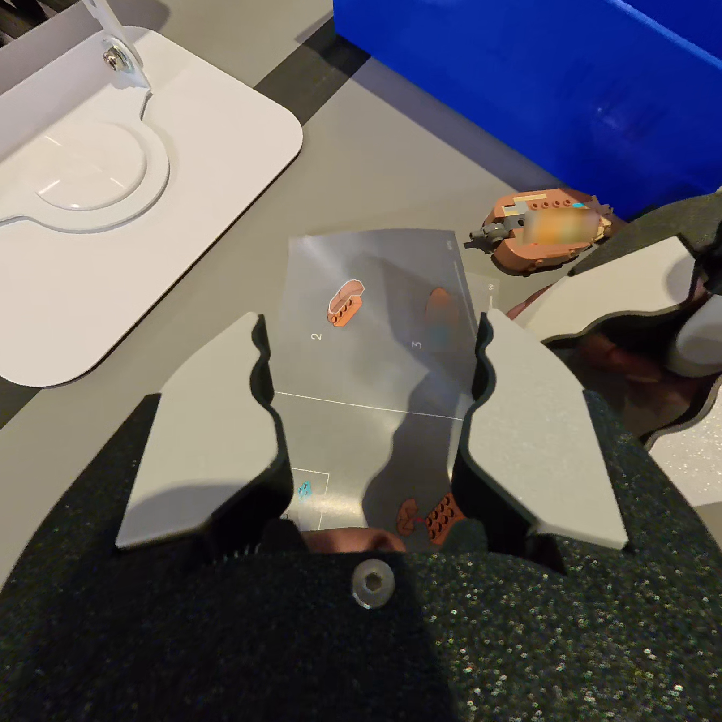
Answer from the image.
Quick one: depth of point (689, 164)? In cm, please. I'd estimate 18.5 centimeters.
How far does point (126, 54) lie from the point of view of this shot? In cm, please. 21.3 centimeters or so.
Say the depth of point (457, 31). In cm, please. Close to 20.8 centimeters.
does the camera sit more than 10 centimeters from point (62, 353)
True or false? true
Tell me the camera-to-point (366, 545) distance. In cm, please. Its depth is about 16.5 centimeters.
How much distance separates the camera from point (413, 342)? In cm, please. I'd estimate 20.6 centimeters.
